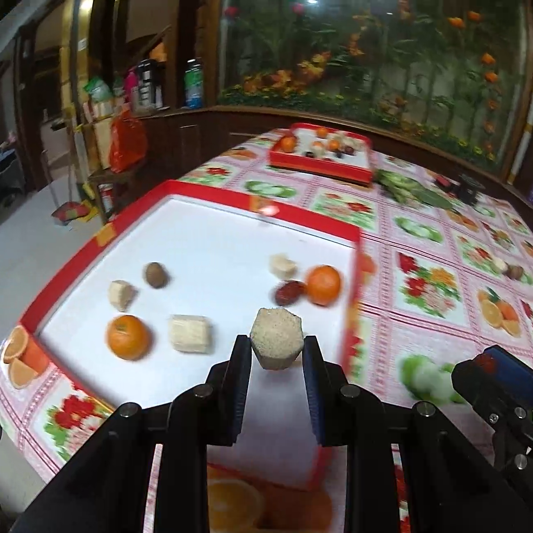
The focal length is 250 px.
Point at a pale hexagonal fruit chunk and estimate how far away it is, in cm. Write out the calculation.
Position in the image: (275, 335)
Edge pixels: (276, 308), (277, 369)
Size in pixels = sqrt((277 - 276)^2 + (369 - 308)^2) = 61 px
Real size ≈ 3.0 cm
Distance from the camera = focal length * real size / size in pixels = 250 * 3.0 / 61 = 12.3 cm
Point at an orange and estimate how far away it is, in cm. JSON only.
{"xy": [127, 335], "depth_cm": 14.7}
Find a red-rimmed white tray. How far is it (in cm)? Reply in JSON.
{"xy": [355, 169], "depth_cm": 40.8}
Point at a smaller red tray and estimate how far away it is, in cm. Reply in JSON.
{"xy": [294, 161], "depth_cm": 43.1}
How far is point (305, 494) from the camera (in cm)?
11.1
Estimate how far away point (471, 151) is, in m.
0.975
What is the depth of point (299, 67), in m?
0.952
